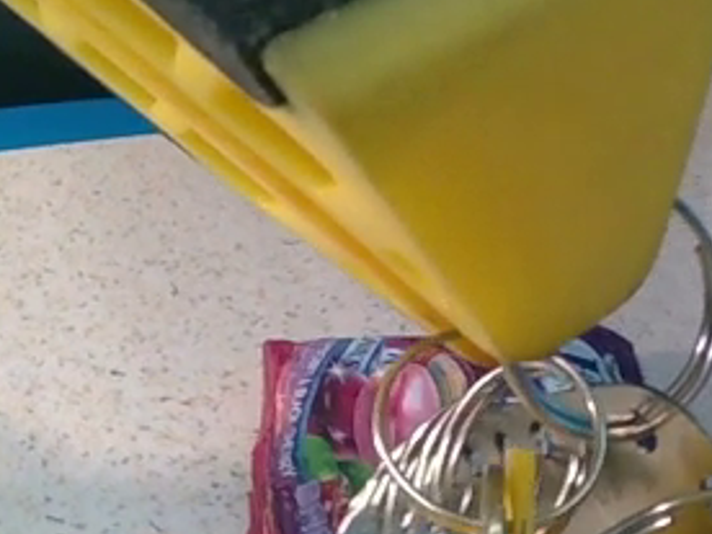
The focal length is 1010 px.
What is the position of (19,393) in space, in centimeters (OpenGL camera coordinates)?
(-13.0, -5.0, -41.9)

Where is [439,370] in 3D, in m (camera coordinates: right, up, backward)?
(0.032, -0.039, -0.380)

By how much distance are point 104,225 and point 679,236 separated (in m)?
0.296

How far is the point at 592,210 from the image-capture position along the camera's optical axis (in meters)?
0.071

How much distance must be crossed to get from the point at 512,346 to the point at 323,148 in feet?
0.088

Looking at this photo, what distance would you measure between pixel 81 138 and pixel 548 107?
0.587 m

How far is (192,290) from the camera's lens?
1.569 feet

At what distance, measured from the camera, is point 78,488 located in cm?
37.7

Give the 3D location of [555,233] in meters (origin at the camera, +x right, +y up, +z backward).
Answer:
(0.014, 0.002, -0.070)

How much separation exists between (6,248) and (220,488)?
19.1cm

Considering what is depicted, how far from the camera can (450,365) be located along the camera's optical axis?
1.255 feet

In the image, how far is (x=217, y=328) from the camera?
455mm

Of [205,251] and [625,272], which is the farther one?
[205,251]

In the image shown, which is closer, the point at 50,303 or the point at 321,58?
the point at 321,58

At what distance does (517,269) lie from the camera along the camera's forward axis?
0.071 metres

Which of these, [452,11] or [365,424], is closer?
[452,11]

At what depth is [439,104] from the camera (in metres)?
0.056

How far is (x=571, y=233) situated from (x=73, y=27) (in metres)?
0.039

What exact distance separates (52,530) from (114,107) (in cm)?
35.1

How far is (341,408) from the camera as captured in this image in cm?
36.8

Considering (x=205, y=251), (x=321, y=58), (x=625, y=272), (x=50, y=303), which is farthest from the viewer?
(x=205, y=251)

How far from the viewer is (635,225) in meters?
0.075

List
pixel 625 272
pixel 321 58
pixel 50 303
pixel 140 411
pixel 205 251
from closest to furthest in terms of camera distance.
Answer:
1. pixel 321 58
2. pixel 625 272
3. pixel 140 411
4. pixel 50 303
5. pixel 205 251
